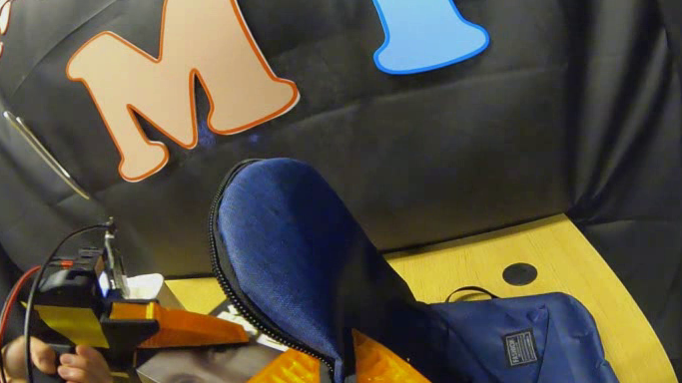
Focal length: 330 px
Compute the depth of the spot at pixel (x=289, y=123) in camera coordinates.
44.1cm
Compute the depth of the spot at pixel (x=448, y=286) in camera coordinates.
45.6cm
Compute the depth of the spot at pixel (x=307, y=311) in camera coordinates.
11.0cm
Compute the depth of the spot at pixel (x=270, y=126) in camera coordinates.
44.6cm
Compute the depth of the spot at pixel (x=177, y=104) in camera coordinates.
43.0cm
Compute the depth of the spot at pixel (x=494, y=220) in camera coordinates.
51.2cm
